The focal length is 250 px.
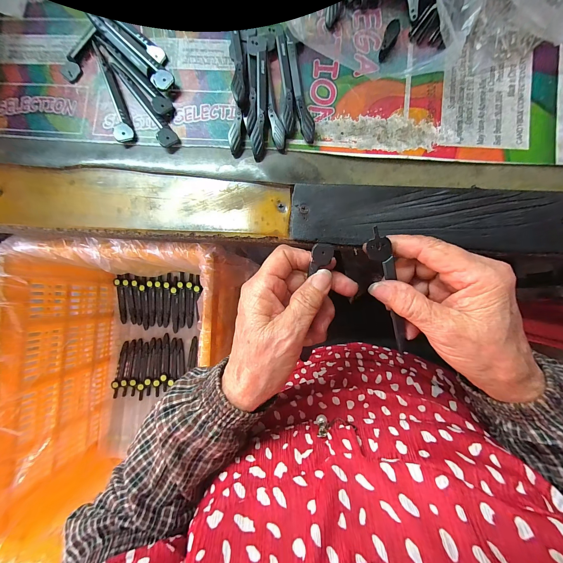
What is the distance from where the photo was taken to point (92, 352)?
557 millimetres

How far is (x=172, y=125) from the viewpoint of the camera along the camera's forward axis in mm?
227

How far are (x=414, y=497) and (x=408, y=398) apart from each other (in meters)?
0.091

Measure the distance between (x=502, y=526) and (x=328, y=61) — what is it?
1.160 ft

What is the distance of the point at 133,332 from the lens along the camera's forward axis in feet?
1.981

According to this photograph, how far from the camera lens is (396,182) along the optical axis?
21.4cm

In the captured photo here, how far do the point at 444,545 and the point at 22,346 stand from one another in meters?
0.597

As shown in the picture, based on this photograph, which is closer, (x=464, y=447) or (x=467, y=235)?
(x=464, y=447)

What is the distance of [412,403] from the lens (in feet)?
0.753

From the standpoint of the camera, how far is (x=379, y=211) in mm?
205

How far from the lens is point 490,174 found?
209mm

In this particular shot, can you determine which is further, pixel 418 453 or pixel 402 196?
pixel 402 196

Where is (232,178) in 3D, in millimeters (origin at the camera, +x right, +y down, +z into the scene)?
(-43, -91, 218)

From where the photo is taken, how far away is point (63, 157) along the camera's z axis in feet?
0.754

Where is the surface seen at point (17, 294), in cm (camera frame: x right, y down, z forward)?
(-43.0, 2.1, 40.2)

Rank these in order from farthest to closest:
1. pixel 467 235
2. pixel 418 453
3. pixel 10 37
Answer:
pixel 10 37 → pixel 467 235 → pixel 418 453

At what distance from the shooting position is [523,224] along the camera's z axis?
7.74 inches

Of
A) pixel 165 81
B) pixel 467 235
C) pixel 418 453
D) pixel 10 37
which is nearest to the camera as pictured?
pixel 418 453

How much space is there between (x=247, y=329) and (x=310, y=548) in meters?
0.126

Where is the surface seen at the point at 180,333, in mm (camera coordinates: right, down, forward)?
(-242, 124, 591)

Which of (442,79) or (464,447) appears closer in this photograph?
(464,447)

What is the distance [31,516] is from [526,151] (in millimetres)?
863

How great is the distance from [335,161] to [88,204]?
22.9cm
